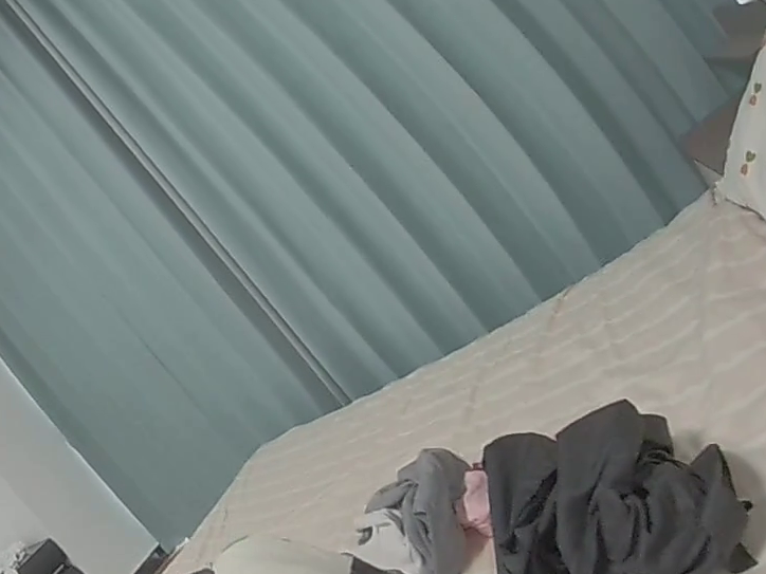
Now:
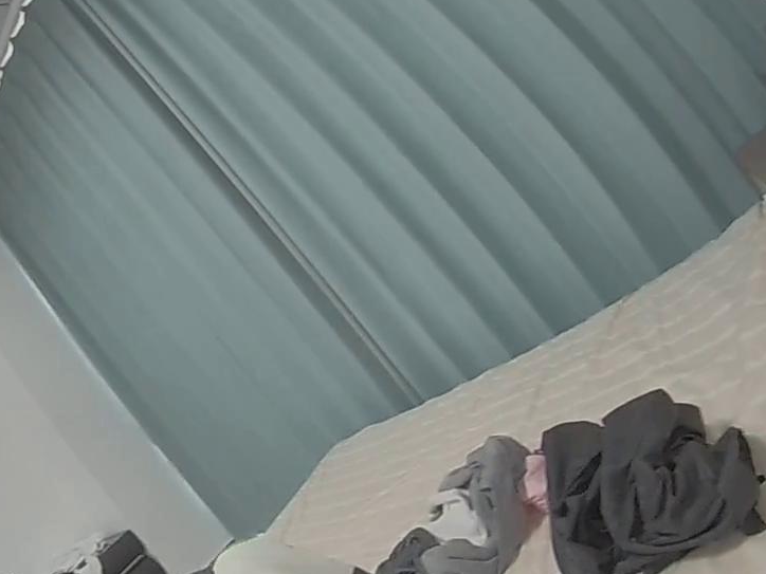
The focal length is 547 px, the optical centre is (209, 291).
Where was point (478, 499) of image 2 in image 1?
[411, 523]
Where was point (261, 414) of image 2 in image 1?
[183, 416]
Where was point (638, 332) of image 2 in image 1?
[582, 329]
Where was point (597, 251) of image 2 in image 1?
[535, 245]
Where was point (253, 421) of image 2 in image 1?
[175, 423]
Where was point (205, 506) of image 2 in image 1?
[129, 513]
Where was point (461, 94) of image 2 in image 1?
[391, 76]
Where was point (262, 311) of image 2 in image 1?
[181, 308]
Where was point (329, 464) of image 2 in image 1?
[253, 470]
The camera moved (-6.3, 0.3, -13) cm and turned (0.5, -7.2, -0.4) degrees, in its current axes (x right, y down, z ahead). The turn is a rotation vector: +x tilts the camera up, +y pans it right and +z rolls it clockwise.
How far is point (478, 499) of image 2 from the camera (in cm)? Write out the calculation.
Match in image 1: (411, 523)
Lens distortion: too large to triangulate
Estimated depth ≈ 80.4 cm
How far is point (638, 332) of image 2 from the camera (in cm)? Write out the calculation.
Match in image 1: (582, 329)
Lens distortion: too large to triangulate
Estimated depth ≈ 99.1 cm
